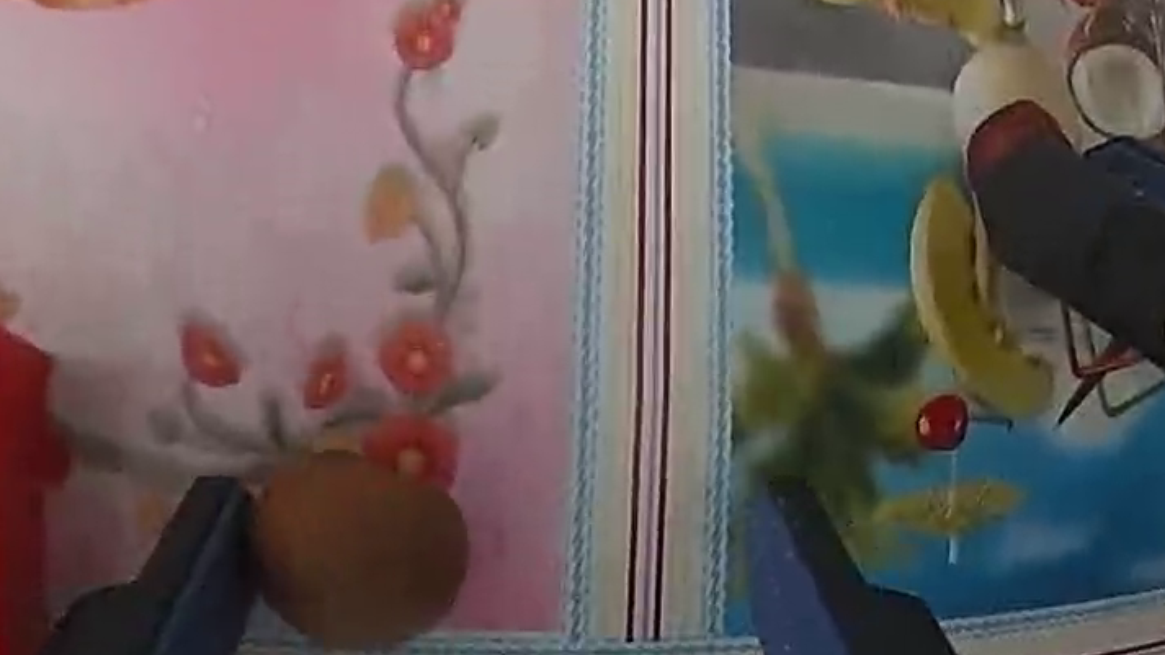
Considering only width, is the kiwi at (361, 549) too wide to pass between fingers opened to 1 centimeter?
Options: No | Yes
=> Yes
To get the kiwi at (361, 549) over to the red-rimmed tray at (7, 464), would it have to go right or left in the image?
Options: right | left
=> left
